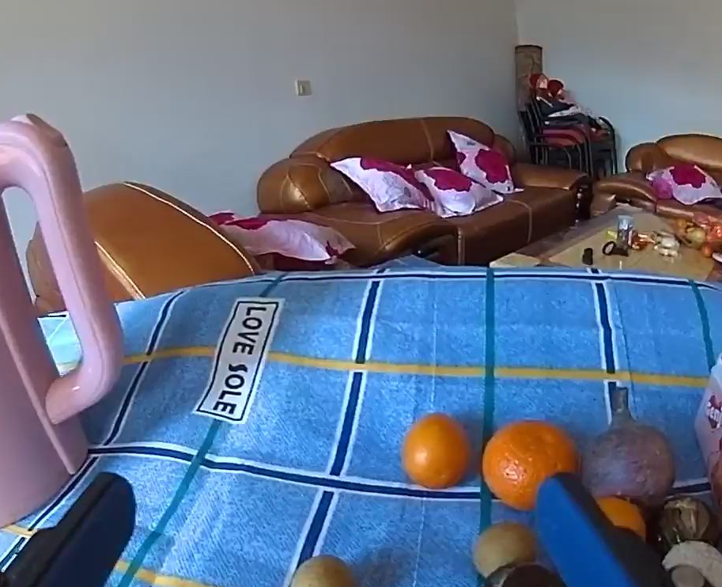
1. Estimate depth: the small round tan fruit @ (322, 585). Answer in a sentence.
Along the camera's viewing axis, the small round tan fruit @ (322, 585) is 156 mm out.
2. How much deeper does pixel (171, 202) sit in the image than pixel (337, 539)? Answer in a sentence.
Seen from the camera, pixel (171, 202) lies further off than pixel (337, 539) by about 870 mm.
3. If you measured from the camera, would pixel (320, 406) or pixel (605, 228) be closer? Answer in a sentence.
Pixel (320, 406) and pixel (605, 228) differ in depth, and the closer of them is pixel (320, 406).
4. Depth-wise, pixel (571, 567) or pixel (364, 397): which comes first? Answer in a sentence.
In the comparison between pixel (571, 567) and pixel (364, 397), the closer to the camera is pixel (571, 567).
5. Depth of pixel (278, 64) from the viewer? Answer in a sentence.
Measured from the camera, pixel (278, 64) is 2371 mm away.
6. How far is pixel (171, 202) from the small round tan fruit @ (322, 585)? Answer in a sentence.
The vector from pixel (171, 202) to the small round tan fruit @ (322, 585) has a length of 1060 mm.
